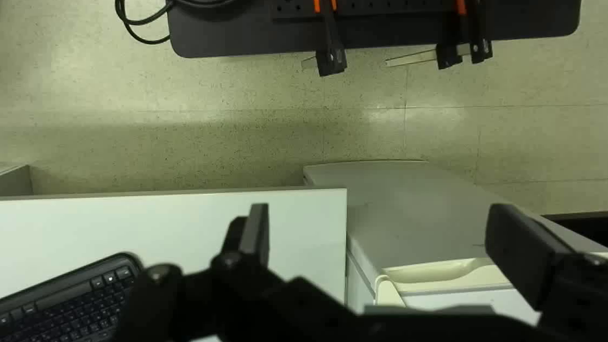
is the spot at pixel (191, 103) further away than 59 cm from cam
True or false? True
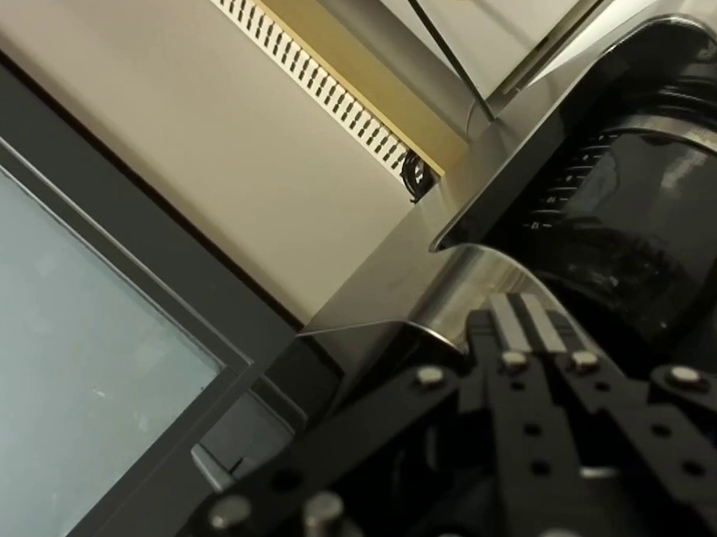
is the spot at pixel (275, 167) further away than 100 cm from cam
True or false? False
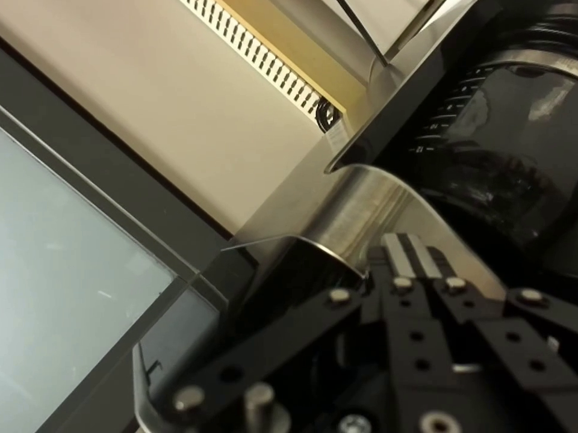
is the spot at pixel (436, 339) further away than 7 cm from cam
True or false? True
